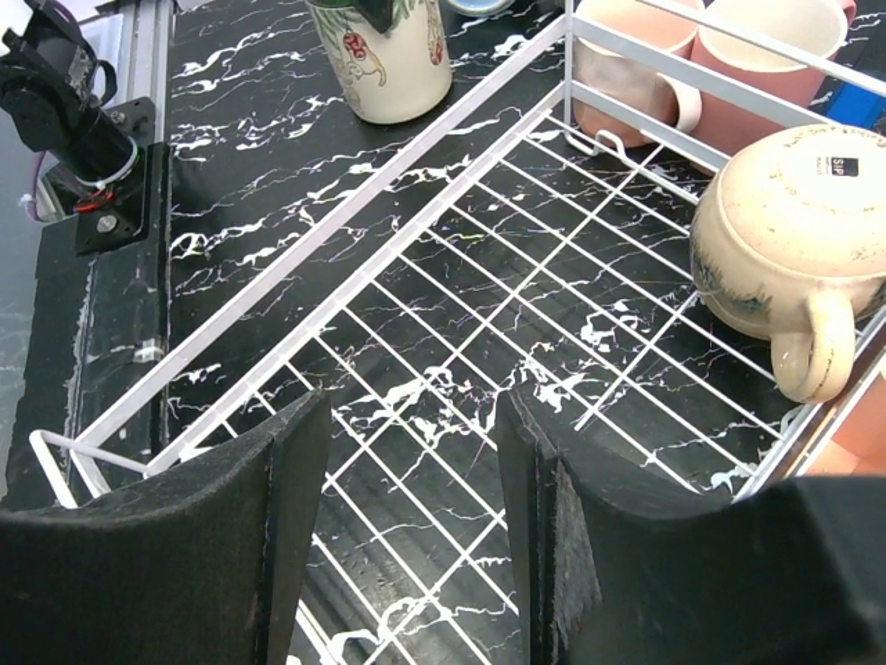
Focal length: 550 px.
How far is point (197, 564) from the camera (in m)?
0.069
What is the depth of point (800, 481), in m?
0.036
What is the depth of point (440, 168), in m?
0.465
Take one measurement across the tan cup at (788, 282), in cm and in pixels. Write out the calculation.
Actual size ≈ 12.9 cm
Opposite edges: (788, 129), (788, 396)
Size in pixels = 396 - 129 = 267 px
